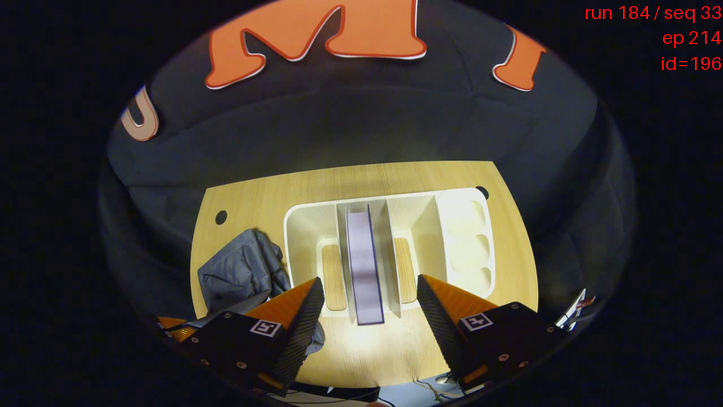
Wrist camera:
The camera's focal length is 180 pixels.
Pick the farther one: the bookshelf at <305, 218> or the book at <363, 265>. the bookshelf
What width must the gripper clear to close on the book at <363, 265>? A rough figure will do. 3 centimeters
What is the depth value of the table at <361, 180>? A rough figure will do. 52 centimeters
